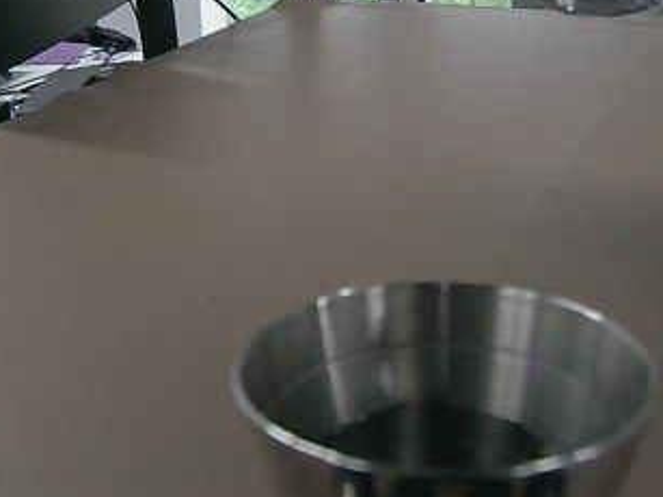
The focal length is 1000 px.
- From where the camera sits, does the spot at pixel column 510, row 31 lie nearer than the spot at pixel column 191, row 331?
- no
- What distance is the spot at pixel column 167, row 65 from the camera at?
- 1049 millimeters
- Nearer to camera: the spot at pixel column 661, row 117, or the spot at pixel column 303, row 22?
- the spot at pixel column 661, row 117
